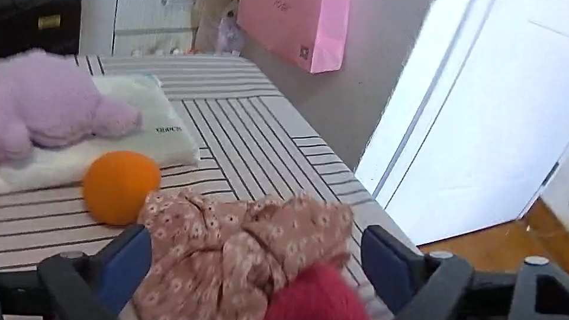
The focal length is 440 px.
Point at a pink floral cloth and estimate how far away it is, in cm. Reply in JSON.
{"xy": [221, 257], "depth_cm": 19.5}
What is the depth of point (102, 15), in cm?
106.9
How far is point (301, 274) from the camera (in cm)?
19.0
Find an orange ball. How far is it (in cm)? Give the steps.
Position in the image: (119, 179)
Edge pixels: (95, 219), (140, 154)
Span in the image = sqrt((140 - 95)^2 + (219 - 154)^2) = 79 px
Physical span ≈ 4.3 cm
Depth = focal length * physical span / span in the image = 440 * 4.3 / 79 = 23.9 cm
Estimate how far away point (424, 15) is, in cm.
67.7
